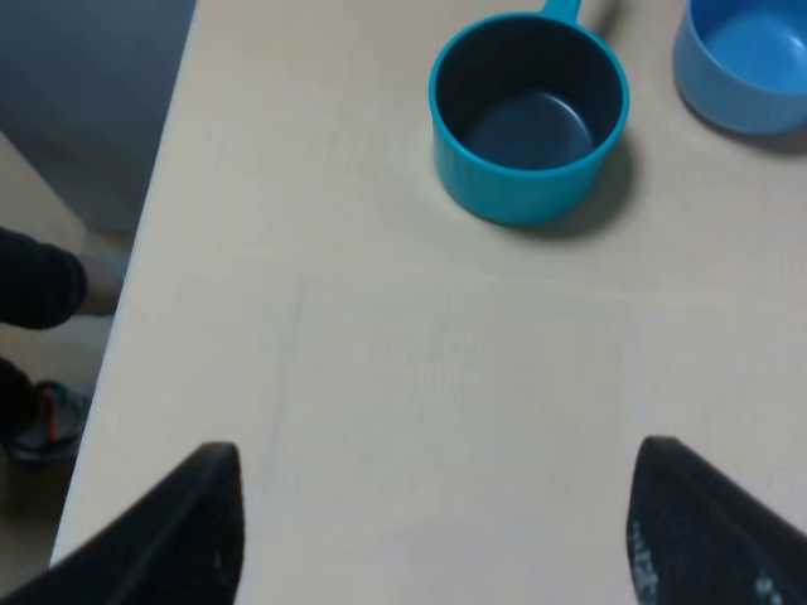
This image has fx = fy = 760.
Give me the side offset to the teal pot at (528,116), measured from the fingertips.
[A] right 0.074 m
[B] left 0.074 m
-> [A] right 0.074 m
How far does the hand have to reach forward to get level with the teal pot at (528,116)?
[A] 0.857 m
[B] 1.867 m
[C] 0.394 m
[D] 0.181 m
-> [C] 0.394 m
